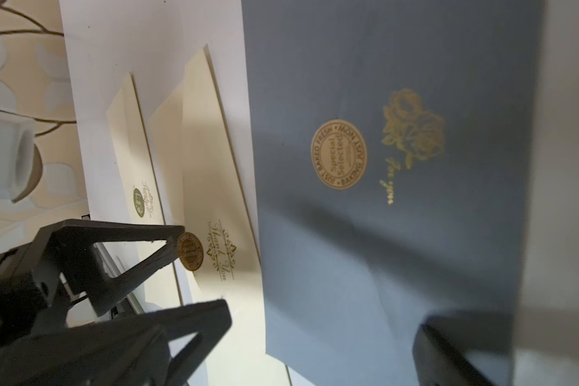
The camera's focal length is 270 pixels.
Input: Up or down in the image: which way must the gold seal at (337, 140) move to reach the round bronze seal at (188, 246)? Format: JSON
Output: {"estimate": "down"}
Input: Which way must the round bronze seal at (188, 246) move to reach the gold seal at (337, 140), left or right? Format: JSON
Output: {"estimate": "right"}
Input: i need to know: does the round bronze seal at (188, 246) go farther from the camera or closer to the camera when it's moved to the gold seal at (337, 140)? Format: JSON
Output: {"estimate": "closer"}
